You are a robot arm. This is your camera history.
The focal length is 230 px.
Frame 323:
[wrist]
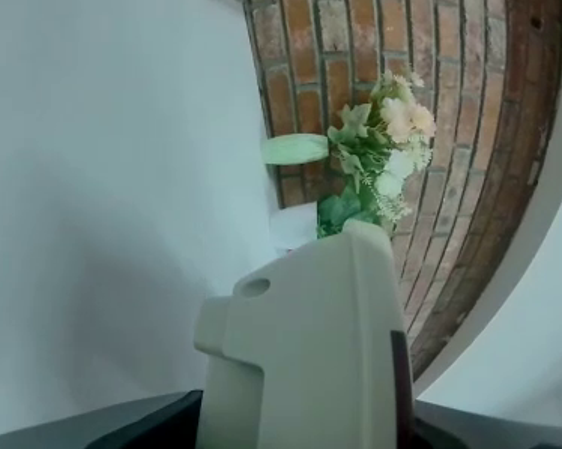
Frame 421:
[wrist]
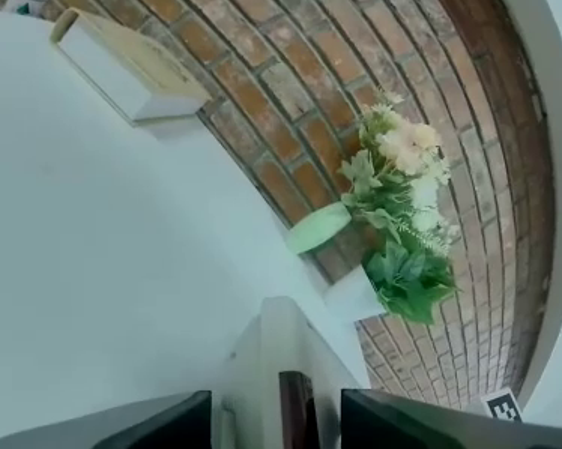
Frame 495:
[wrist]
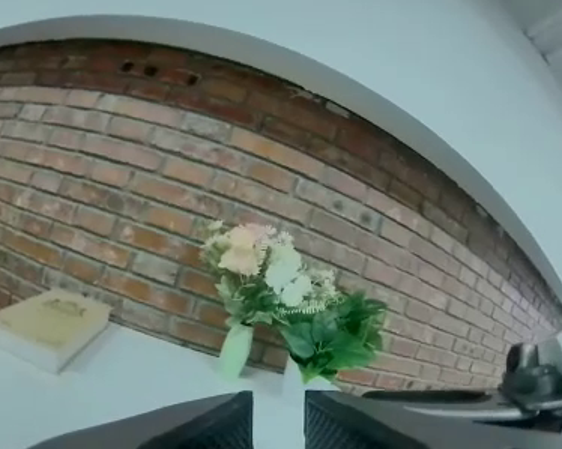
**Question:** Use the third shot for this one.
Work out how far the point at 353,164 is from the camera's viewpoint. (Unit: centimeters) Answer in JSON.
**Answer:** {"value_cm": 58.5}

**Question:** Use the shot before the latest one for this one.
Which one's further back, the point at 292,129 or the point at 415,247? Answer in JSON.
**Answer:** {"value": "point at 292,129"}

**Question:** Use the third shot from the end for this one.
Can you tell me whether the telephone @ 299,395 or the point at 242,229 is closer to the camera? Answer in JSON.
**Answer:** {"value": "telephone @ 299,395"}

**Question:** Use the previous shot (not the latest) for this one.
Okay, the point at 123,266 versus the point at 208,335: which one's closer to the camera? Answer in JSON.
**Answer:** {"value": "point at 123,266"}

